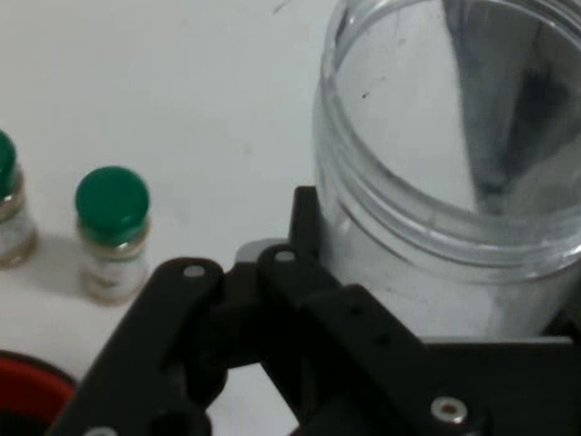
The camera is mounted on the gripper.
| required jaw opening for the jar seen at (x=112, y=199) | 3.3 cm. |
